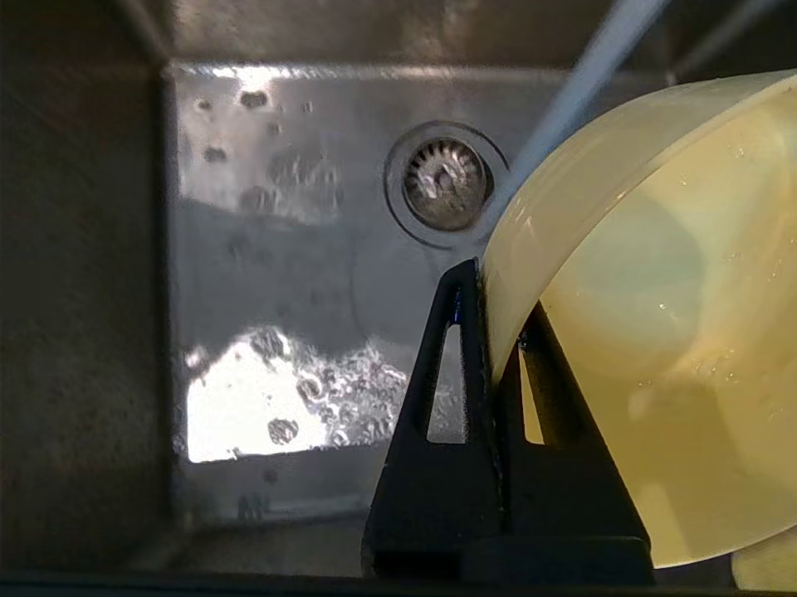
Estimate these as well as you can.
Prompt: Camera-to-round drain strainer near column 445, row 181 range? No need to be exact.
Response: 0.45 m.

Prompt: Could a parallel gripper set to 0.032 m close around the round drain strainer near column 445, row 181?
Response: No.

